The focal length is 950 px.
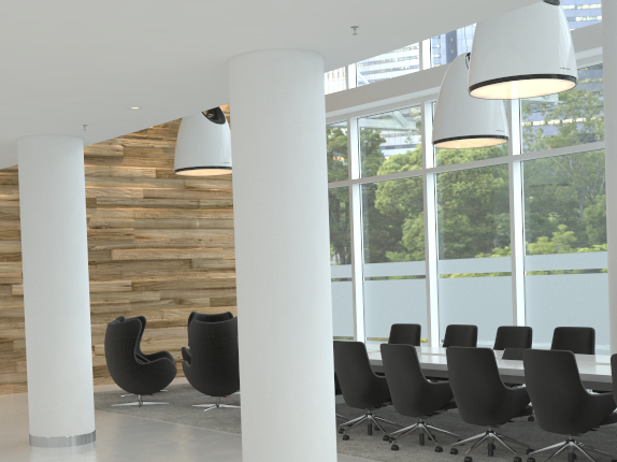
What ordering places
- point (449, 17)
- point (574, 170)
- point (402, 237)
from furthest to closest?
point (402, 237), point (574, 170), point (449, 17)

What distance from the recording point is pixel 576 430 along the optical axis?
7.36 meters

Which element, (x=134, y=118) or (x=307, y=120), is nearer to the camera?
(x=307, y=120)

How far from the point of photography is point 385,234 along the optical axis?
15.6 m

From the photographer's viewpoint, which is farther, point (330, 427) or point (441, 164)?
point (441, 164)

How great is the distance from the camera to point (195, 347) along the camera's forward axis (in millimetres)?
11472

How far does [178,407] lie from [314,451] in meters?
5.82

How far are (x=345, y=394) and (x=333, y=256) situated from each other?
7.30 metres

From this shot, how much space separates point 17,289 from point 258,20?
9732 mm

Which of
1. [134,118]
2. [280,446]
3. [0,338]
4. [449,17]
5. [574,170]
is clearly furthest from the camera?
[0,338]

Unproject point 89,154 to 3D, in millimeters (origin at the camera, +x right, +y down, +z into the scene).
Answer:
(-3483, -1222, 15126)

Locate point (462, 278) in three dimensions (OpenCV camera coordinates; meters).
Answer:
(2.30, 0.73, 14.44)

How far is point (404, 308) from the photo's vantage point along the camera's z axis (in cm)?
1529

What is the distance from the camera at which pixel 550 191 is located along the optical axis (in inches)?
524

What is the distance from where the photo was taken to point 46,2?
5106 mm

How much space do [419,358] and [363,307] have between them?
6301 millimetres

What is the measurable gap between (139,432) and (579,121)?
7115 millimetres

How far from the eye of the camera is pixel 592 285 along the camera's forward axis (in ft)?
41.9

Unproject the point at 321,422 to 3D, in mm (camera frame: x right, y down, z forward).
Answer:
(92, 1290, 6350)

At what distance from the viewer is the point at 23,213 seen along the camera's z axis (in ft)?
30.9

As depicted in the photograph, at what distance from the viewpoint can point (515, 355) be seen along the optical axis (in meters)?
9.33

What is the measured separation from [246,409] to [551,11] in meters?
4.04

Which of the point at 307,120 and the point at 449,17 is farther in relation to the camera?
the point at 307,120
